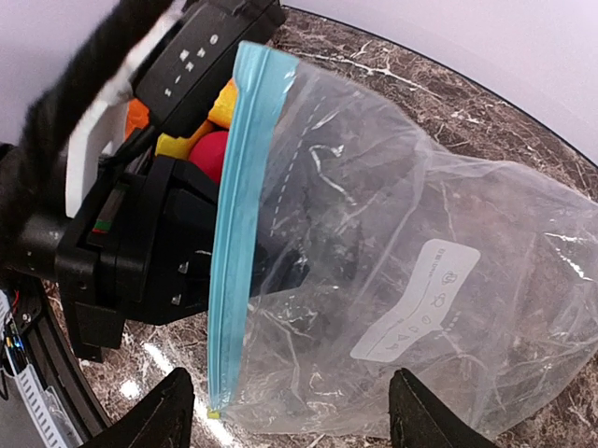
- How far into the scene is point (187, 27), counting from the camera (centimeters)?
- About 7.2 cm
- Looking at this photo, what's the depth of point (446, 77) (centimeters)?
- About 44.4 cm
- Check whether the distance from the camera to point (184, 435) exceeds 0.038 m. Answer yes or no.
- Yes
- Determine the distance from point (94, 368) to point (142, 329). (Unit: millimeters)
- About 87 mm
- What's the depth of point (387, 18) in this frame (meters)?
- About 0.493 m
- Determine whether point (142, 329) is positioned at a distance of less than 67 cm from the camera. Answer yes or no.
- Yes
